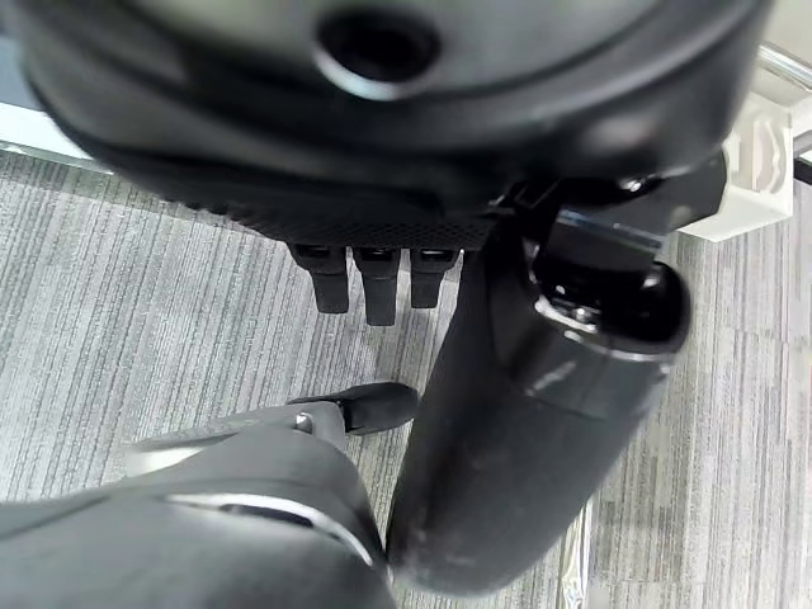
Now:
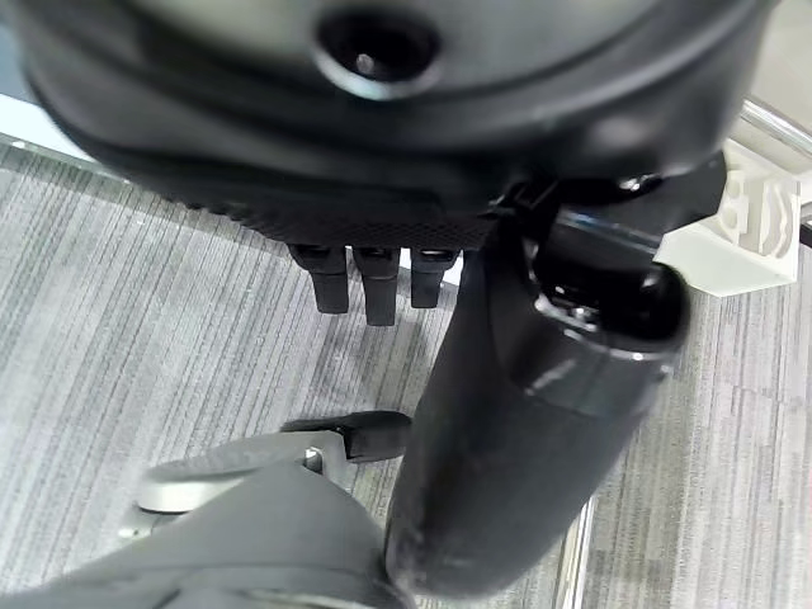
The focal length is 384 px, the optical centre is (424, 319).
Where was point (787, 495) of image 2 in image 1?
[796, 434]
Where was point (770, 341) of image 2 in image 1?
[771, 282]
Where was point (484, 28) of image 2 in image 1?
on the gripper
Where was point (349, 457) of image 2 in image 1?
[350, 428]
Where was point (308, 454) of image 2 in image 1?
[299, 419]
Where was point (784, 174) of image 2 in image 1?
[775, 107]
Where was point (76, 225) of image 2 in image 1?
[57, 223]
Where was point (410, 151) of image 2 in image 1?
on the gripper
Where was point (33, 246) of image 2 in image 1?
[17, 249]
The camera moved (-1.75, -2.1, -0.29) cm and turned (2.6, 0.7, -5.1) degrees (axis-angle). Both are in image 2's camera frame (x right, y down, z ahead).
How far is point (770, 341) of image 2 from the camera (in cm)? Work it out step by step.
Match in image 1: (771, 282)
Lens distortion: small
Without the rotation = (771, 282) rotated by (-2.6, -0.7, 5.1) degrees = (763, 330)
Disparity in y = 330 - 341 = -11 px
Pixels from centre = 330 - 319 = 11 px
Depth = (focal length · move down - pixels from centre · move ahead) / disparity = (384 · (-2.1) - 11 · (-0.29)) / (-11) = (-806.4 - (-3.19)) / (-11) = -803.21 / (-11) = 73.0 cm
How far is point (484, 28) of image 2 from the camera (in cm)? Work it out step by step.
Match in image 1: it moves with the camera, so can't triangulate
Depth ≈ 4.5 cm
